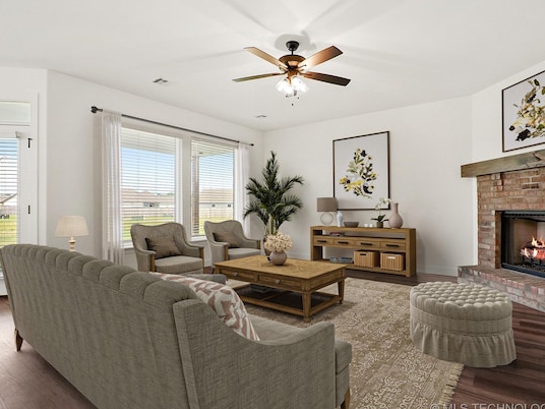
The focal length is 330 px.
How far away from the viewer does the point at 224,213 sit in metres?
6.82

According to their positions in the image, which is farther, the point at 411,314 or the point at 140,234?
the point at 140,234

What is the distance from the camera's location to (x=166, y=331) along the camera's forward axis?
3.56 ft

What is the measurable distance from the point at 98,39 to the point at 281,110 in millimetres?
3126

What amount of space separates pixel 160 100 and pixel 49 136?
172cm

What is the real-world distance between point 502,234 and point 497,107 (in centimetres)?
180

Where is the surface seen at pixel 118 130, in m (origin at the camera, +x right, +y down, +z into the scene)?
(-2.25, -1.08, 4.91)

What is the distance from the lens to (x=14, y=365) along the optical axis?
2.54 meters

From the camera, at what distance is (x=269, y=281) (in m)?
3.43

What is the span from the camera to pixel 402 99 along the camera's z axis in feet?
17.1

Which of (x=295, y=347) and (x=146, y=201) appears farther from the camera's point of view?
(x=146, y=201)

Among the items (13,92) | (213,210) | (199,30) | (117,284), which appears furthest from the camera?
(213,210)

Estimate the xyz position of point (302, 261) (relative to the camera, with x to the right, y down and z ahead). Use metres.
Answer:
(0.37, 0.70, 3.94)

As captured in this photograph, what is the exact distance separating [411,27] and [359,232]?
11.7 feet

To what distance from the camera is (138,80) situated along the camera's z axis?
15.2 ft

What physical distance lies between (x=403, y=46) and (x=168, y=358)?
12.0 feet

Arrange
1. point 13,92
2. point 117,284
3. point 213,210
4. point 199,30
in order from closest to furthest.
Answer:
point 117,284 → point 199,30 → point 13,92 → point 213,210

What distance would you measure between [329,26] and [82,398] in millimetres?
3524

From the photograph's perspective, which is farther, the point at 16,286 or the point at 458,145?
the point at 458,145

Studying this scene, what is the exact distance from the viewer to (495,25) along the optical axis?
300 cm

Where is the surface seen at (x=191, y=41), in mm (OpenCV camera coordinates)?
(-838, -1707, 3460)

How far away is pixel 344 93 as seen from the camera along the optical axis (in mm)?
4949

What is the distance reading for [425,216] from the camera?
17.9ft
